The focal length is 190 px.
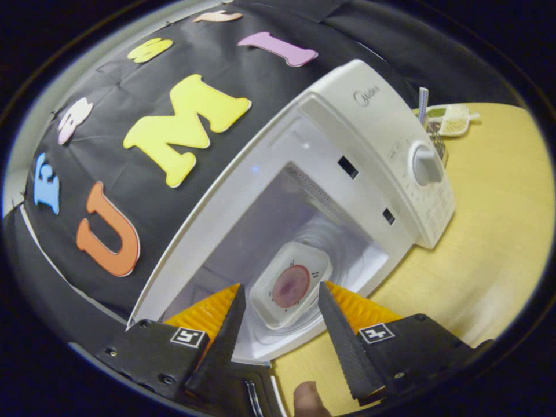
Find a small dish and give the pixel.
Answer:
[451,119]

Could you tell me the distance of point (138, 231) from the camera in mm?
438

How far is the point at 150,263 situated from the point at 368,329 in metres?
0.60

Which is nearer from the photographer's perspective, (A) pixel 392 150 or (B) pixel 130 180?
(A) pixel 392 150

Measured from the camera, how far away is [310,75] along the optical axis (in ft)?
1.43

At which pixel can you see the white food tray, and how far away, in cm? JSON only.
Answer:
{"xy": [292, 285], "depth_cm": 27.5}

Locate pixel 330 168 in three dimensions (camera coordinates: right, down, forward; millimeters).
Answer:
(43, -37, 142)

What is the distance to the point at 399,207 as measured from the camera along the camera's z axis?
0.16m

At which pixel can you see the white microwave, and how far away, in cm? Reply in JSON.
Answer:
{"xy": [364, 115], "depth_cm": 11.0}

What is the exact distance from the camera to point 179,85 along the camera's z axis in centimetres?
38.9

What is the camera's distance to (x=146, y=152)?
41.4 cm

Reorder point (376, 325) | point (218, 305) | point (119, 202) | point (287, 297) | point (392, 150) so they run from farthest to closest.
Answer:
point (119, 202)
point (287, 297)
point (392, 150)
point (218, 305)
point (376, 325)

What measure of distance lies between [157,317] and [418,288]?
1.031 feet

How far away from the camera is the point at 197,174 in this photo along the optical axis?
0.46 m

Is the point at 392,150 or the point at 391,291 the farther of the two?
the point at 391,291

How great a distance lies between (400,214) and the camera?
169 millimetres

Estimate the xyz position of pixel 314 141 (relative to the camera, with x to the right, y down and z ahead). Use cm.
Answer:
(2.8, -5.9, 13.2)

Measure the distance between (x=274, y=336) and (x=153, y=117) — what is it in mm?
675

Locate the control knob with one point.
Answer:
[425,164]

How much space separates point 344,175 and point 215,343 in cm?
15.7

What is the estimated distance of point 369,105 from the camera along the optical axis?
0.355ft
